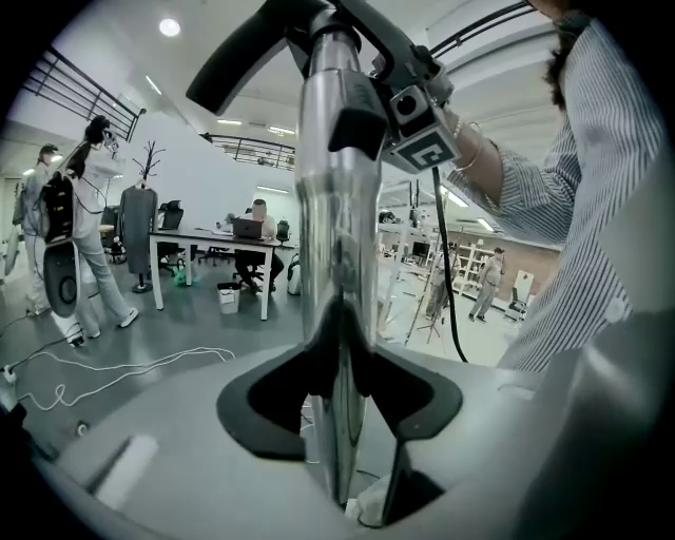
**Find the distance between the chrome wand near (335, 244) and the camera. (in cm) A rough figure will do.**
Approx. 7 centimetres.

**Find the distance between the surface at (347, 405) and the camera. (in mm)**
Approx. 77 millimetres.

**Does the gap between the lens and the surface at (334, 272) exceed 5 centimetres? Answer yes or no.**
Yes.

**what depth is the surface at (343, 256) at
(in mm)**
Approx. 75 millimetres.

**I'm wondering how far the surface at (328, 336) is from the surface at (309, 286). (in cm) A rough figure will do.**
Approx. 3 centimetres.

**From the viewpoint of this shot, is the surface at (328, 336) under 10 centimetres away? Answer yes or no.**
Yes.

